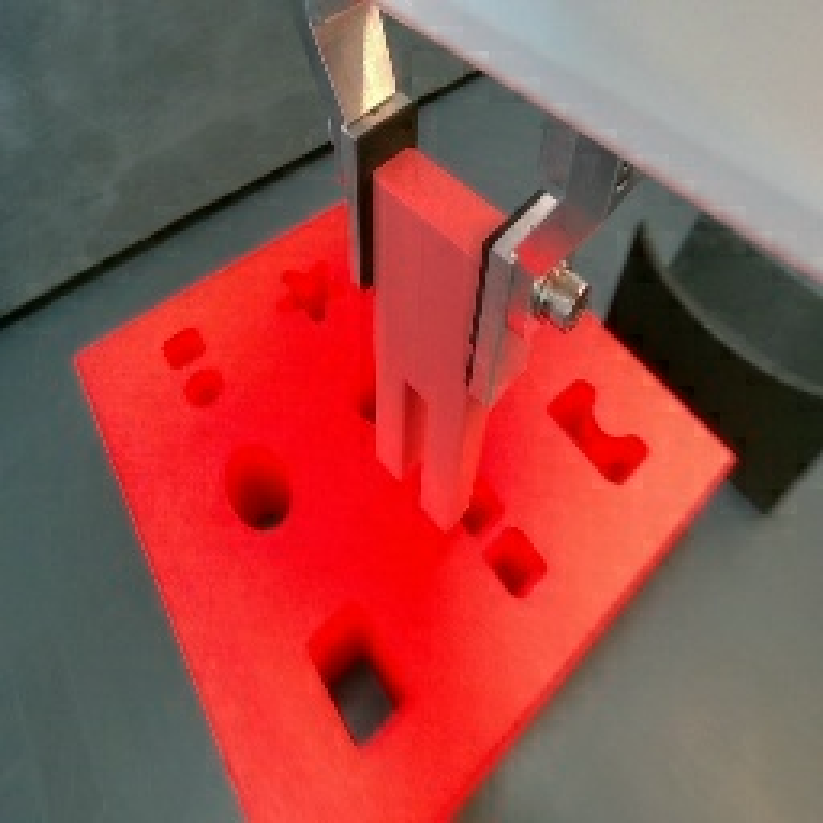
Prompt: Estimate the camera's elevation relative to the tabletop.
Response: 238 millimetres

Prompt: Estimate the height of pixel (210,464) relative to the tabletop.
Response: 50 millimetres

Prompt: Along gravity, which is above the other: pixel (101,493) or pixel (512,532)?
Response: Pixel (512,532)

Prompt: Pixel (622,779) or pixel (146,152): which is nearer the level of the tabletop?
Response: Pixel (622,779)

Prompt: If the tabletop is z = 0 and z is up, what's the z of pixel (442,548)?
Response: 50 millimetres

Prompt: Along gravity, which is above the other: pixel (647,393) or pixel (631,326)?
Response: Pixel (647,393)

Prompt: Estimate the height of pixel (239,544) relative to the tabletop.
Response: 50 millimetres

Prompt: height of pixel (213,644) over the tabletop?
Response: 50 millimetres

